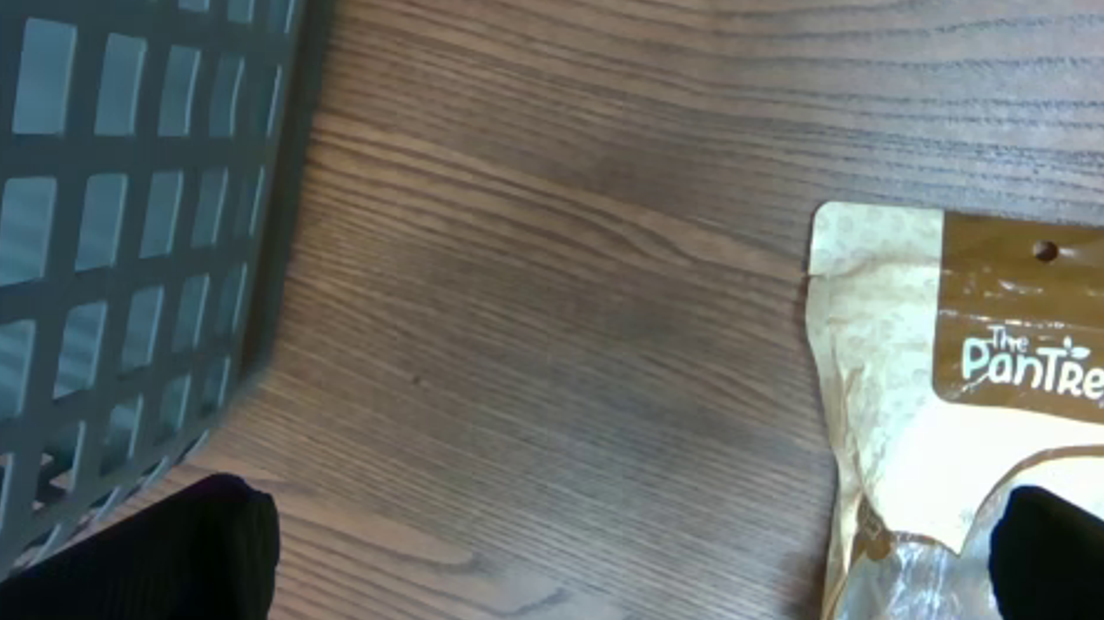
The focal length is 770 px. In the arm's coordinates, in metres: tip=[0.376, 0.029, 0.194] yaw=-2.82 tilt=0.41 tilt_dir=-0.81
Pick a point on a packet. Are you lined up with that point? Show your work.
Packet: pixel (1053, 355)
Spot straight below the gripper: (718, 297)
Offset right in the image: about 0.111 m
Offset up in the image: about -0.012 m
Image right, in the arm's axes = (cos(yaw), sin(yaw)) = (cos(-2.82), sin(-2.82)) = (-0.949, -0.316)
Image up, in the arm's axes = (-sin(yaw), cos(yaw)) = (0.316, -0.949)
Move = offset right * image right + offset up * image up = 0.111 * (-0.949, -0.316) + (-0.012) * (0.316, -0.949) = (-0.109, -0.024) m
New position = tip + move = (0.376, 0.029) + (-0.109, -0.024) = (0.267, 0.005) m
Length of the move = sqrt((-0.109)^2 + (-0.024)^2) = 0.112 m
Lined up (within 0.02 m)? 0.112 >= 0.02, so no
